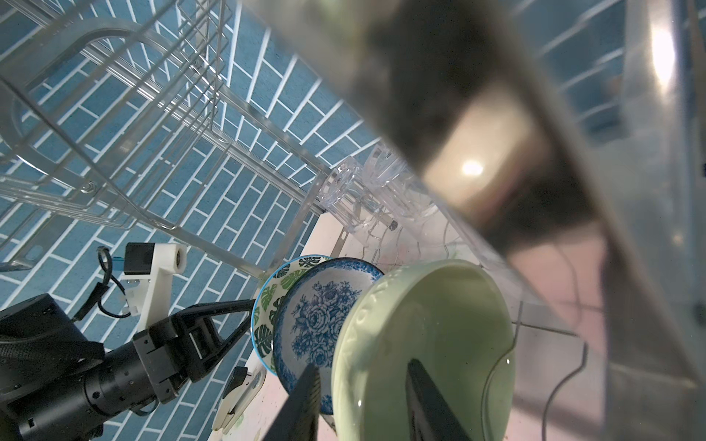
The actual distance between the point at <125, 61> and the point at <161, 80> is close to 8.4 cm.
The actual distance between the point at <321, 332> and the point at <303, 421> is close to 16.9 cm.
The actual distance between the point at <120, 131> and the point at <249, 122> is close to 30.8 cm.
Of the point at <213, 218> and the point at <249, 122>, the one with the larger depth is the point at <213, 218>.
